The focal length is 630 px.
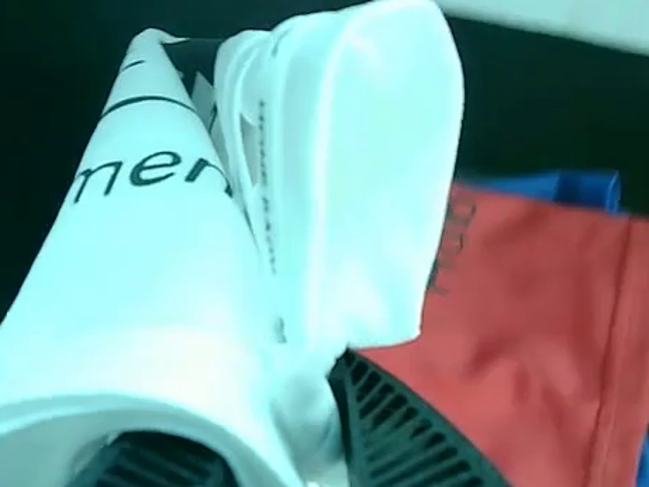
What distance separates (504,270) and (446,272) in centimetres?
2.6

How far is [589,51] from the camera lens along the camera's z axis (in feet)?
1.377

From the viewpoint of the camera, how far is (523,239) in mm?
283

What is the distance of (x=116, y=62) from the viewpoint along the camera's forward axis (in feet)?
1.145

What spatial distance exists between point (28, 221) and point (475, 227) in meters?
0.215

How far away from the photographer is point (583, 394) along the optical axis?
0.246m

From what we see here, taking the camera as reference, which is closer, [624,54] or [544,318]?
[544,318]

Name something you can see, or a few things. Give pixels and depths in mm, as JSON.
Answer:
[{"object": "red shirt", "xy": [534, 337], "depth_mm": 260}]

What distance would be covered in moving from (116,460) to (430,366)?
0.585ft

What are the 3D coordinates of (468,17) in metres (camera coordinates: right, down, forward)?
(0.091, -0.143, 0.409)

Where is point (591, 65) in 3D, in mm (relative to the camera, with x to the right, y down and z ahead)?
(174, -116, 417)

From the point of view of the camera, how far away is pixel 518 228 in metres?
0.285

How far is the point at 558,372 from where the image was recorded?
0.826ft

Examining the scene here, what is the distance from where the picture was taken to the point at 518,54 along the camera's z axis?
0.408 metres

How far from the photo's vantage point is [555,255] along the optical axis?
278mm

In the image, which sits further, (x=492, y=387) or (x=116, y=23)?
(x=116, y=23)

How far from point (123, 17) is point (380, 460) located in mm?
328

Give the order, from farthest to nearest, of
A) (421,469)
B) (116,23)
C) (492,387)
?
(116,23), (492,387), (421,469)
